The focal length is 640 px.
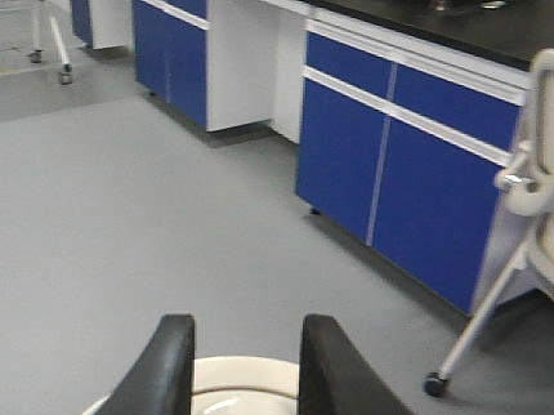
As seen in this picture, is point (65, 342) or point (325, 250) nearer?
point (65, 342)

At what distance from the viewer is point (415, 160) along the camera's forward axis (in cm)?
170.7

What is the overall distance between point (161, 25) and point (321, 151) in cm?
119.1

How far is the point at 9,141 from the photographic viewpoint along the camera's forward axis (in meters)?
2.75

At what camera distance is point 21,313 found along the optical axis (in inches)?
67.83

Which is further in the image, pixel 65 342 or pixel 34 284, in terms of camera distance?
pixel 34 284

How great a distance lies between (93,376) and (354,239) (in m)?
0.98

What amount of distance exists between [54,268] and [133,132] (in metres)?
1.09

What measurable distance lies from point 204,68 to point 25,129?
36.26 inches

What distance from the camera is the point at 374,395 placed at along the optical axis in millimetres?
93

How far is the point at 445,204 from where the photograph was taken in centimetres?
165.9

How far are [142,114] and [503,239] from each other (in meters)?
1.99

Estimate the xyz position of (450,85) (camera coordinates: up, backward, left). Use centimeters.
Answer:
(29.2, -155.1, -41.3)

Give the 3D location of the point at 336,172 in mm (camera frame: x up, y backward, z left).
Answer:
(112, -2010, -188)

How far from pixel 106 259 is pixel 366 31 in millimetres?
1030

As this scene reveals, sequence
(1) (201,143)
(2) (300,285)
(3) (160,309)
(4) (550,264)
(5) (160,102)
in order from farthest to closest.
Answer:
(5) (160,102)
(1) (201,143)
(2) (300,285)
(3) (160,309)
(4) (550,264)

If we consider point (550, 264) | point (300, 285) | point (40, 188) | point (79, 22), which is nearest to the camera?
point (550, 264)

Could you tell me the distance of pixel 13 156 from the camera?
8.550 ft

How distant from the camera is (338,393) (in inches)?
3.60

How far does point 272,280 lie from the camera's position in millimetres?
1917

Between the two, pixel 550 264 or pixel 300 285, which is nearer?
pixel 550 264

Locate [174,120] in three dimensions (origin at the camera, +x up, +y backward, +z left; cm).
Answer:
(41.5, -301.2, 48.6)

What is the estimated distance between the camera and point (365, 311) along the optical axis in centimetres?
180.8
